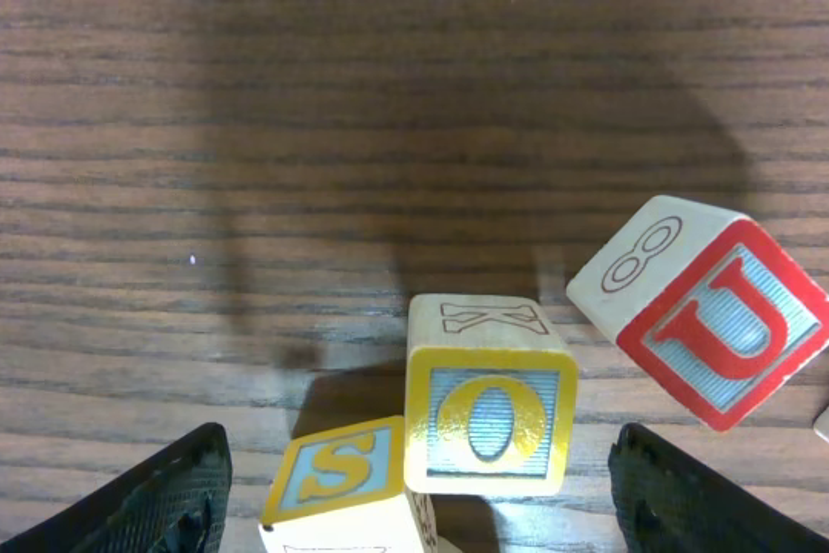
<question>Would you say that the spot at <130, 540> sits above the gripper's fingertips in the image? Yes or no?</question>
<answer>No.</answer>
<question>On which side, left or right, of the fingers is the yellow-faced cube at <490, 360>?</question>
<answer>Right.</answer>
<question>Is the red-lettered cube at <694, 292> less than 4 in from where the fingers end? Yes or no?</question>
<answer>Yes.</answer>
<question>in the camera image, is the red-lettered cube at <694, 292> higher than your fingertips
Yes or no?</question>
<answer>Yes.</answer>
